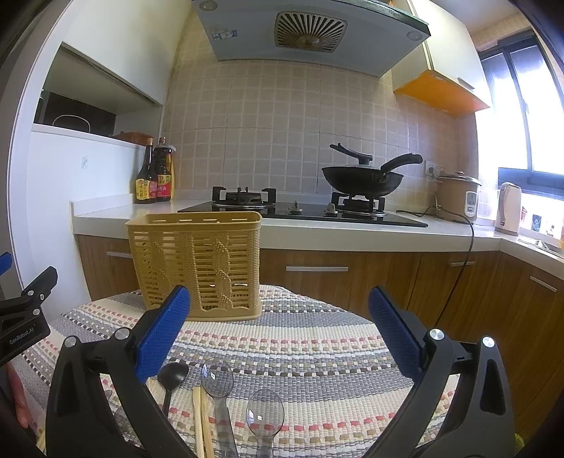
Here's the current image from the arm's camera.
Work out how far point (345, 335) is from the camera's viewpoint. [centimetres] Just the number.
25.9

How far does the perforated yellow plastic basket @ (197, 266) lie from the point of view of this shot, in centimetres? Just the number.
25.9

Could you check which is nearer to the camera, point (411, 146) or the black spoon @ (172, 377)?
black spoon @ (172, 377)

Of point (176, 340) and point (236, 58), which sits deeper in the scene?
point (236, 58)

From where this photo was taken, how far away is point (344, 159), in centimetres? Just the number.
100.1

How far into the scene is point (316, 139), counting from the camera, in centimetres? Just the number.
97.7

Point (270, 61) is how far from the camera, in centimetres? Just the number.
87.1

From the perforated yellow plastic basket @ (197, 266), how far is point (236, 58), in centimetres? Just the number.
110.1

